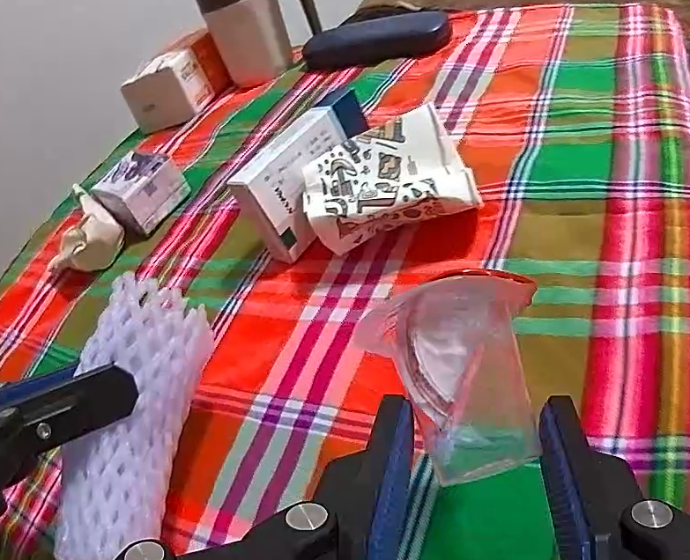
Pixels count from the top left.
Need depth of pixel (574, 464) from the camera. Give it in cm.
About 8.7 centimetres

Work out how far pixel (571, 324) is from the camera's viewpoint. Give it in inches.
About 7.9 inches

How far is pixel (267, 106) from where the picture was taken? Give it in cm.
About 47.6 centimetres

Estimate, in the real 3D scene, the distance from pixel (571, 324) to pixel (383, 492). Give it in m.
About 0.140 metres

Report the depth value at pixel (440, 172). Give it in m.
About 0.281 metres

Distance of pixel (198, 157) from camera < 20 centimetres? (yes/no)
No

